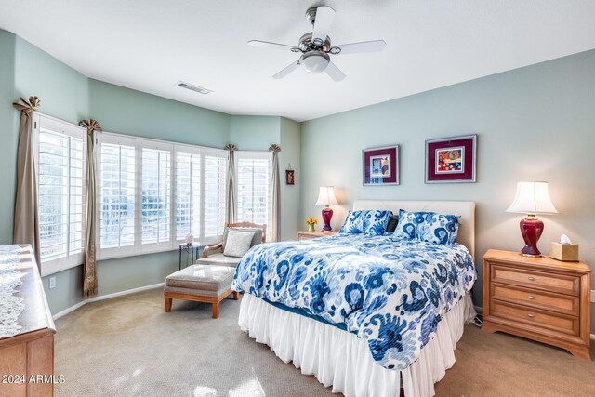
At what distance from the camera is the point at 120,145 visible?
3.89m

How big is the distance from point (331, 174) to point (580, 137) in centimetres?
320

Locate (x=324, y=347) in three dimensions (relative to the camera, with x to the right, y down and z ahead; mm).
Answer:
(205, 1114, 2154)

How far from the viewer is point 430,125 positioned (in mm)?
3965

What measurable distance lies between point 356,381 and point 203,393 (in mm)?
1075

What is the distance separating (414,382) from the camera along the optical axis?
1818mm

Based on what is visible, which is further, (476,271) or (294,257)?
(476,271)

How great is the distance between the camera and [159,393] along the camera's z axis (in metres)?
2.01

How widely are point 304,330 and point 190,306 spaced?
76.3 inches

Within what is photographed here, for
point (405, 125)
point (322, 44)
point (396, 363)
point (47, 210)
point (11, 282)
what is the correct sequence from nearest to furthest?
point (11, 282) < point (396, 363) < point (322, 44) < point (47, 210) < point (405, 125)

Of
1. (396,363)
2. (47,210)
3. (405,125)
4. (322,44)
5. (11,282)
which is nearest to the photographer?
(11,282)

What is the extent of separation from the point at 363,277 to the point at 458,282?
1164 millimetres

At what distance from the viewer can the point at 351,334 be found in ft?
6.59

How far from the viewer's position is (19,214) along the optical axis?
2.75 m

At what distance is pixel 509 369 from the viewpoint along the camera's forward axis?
2.33 meters

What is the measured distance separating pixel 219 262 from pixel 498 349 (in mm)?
3202

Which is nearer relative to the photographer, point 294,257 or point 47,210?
point 294,257

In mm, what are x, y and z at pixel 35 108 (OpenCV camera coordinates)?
(-2609, -899, 2867)

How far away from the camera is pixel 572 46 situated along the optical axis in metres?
2.77

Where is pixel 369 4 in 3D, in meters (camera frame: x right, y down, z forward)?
(0.54, -1.47, 2.17)

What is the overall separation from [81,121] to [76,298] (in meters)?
2.19

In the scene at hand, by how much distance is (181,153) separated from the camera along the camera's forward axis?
4480mm

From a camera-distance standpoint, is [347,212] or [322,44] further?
[347,212]
